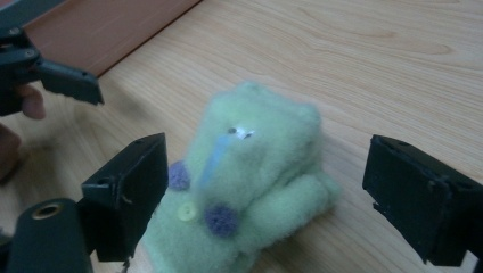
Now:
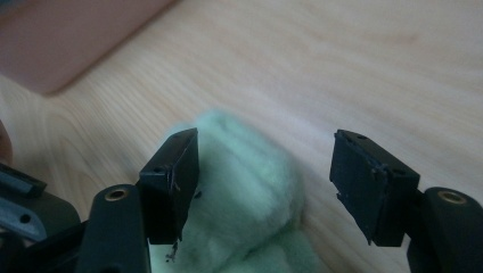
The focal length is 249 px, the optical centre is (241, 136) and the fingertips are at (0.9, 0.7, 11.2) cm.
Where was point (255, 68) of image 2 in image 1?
[267, 60]
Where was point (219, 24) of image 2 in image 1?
[229, 27]
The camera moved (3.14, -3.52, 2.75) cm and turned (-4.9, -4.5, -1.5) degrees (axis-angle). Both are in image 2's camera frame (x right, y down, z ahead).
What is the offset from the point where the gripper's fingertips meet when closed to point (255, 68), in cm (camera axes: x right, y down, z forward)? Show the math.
In image 1: (267, 60)
Lens distortion: small
With the camera's turn undone = (267, 60) rotated by (4.9, 4.5, 1.5) degrees = (290, 36)
Shift in x = 290 − 255 = 35 px
Pixels from centre = 290 − 241 = 49 px
Depth = (focal length × move right − pixels from centre × move ahead) / shift = (249 × 3.14 − 49 × 2.75) / 35 = (781.86 − 134.75) / 35 = 647.11 / 35 = 18.5 cm
Right of the camera = (x − centre x) × depth / focal length = (255 − 241) × 18.5 / 249 = 1.0 cm
Down from the camera = (y − centre y) × depth / focal length = (68 − 136) × 18.5 / 249 = -5.1 cm
From the fingertips = (right, down, depth) − fingertips = (1.0, -5.1, 18.5) − (0.9, 0.7, 11.2) = (0.1, -5.8, 7.3) cm
Would the fingertips close on that exact spot? no
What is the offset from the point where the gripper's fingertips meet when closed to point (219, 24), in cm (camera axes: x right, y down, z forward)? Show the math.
In image 1: (229, 27)
Lens distortion: small
With the camera's turn undone = (229, 27) rotated by (4.9, 4.5, 1.5) degrees = (252, 1)
Shift in x = 252 − 219 = 33 px
Pixels from centre = 252 − 241 = 11 px
Depth = (focal length × move right − pixels from centre × move ahead) / shift = (249 × 3.14 − 11 × 2.75) / 33 = (781.86 − 30.25) / 33 = 751.61 / 33 = 22.8 cm
Right of the camera = (x − centre x) × depth / focal length = (219 − 241) × 22.8 / 249 = -2.0 cm
Down from the camera = (y − centre y) × depth / focal length = (24 − 136) × 22.8 / 249 = -10.3 cm
From the fingertips = (right, down, depth) − fingertips = (-2.0, -10.3, 22.8) − (0.9, 0.7, 11.2) = (-2.9, -11.0, 11.6) cm
Would the fingertips close on that exact spot? no
